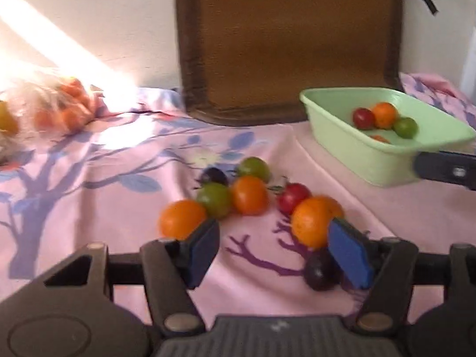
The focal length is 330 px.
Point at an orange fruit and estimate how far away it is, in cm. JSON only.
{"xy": [250, 194], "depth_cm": 25.3}
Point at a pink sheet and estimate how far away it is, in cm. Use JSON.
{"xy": [104, 184], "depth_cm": 26.7}
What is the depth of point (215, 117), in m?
0.430
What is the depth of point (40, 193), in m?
0.239
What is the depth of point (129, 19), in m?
0.398
